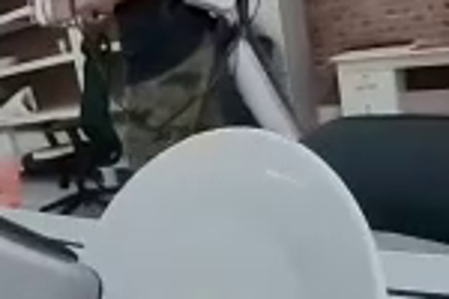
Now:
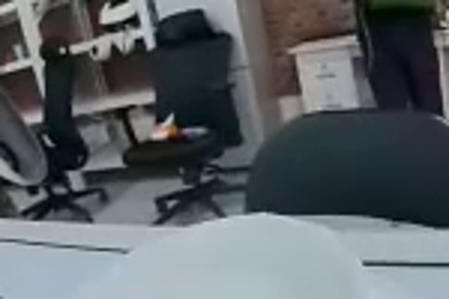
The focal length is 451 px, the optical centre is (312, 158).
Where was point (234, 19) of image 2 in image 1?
[278, 24]
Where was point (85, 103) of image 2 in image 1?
[122, 100]
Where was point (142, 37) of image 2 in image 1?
hidden
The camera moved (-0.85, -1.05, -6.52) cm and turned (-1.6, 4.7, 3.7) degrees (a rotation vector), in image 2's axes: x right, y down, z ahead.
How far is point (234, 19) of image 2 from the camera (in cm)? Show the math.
Match in image 1: (278, 24)
Lens distortion: small
Corrected for the turn = (278, 24) rotated by (1.6, -4.7, -3.7) degrees = (231, 12)
Parallax in y = 12 - 19 = -7 px, too small to triangulate
Depth by eye ≈ 253.9 cm
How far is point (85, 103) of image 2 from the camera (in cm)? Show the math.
Match in image 1: (122, 100)
Lens distortion: too large to triangulate
Depth by eye ≈ 332.7 cm
